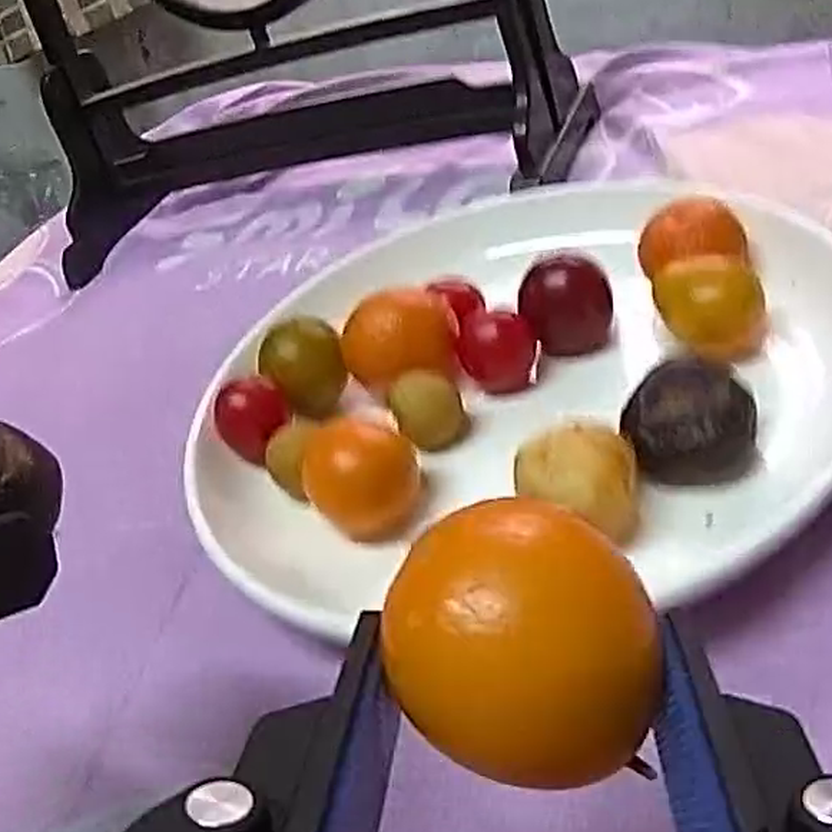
Measuring horizontal pixel position from the image's left edge, is the small red tomato near (252, 405) nearer to that edge than the orange fruit near (523, 645)?
a: no
b: yes
=> b
In a Cartesian frame with y pointing up over the image, would subtracting the y of the orange fruit near (523, 645) from the y of the small red tomato near (252, 405) give a positive or negative number?
a: negative
b: positive
=> b
If an object sitting exactly at the photo's centre swapped places with the small red tomato near (252, 405), which way would the small red tomato near (252, 405) move, left or right?
a: left
b: right
=> b
If the camera swivels sideways, in which direction, right or left, does the white plate near (816, 380) get centred before it is lost?
a: right
b: left
=> a
